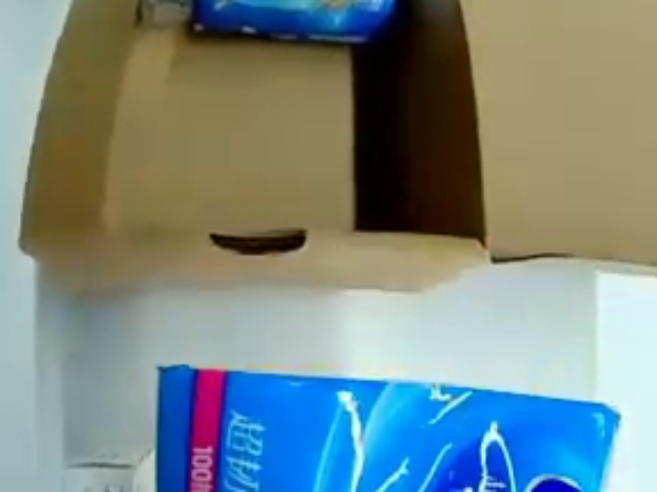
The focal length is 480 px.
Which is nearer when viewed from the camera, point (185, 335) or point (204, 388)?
point (204, 388)

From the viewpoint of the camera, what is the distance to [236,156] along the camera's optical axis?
0.241 metres

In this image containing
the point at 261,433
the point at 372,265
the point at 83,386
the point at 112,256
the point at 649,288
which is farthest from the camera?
the point at 649,288

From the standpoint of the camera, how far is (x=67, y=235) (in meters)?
0.130

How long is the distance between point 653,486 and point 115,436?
1.134 ft

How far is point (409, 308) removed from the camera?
0.793ft

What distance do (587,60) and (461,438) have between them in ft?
0.619

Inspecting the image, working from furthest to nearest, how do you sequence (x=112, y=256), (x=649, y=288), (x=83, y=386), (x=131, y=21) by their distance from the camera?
(x=649, y=288) → (x=131, y=21) → (x=83, y=386) → (x=112, y=256)

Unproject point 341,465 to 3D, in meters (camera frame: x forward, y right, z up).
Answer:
(0.069, 0.002, -0.034)

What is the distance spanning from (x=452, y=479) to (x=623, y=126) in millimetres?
179

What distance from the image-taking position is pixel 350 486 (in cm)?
6.8

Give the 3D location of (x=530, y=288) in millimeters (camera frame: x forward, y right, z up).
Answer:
(261, 116, -20)

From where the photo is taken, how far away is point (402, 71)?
9.48 inches

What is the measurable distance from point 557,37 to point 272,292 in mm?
181

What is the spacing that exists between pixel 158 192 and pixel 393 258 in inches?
5.11

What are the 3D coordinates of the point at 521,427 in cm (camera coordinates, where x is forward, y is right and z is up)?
(7.6, 3.4, -3.1)

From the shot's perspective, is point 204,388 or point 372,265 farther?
point 372,265

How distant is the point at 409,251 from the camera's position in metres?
0.154

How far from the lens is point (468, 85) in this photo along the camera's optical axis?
17.4cm

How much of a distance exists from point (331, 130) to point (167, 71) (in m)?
0.097

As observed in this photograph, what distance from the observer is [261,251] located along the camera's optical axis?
0.499 feet

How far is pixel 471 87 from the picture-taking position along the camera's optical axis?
0.567ft

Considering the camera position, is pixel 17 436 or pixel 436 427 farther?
pixel 17 436
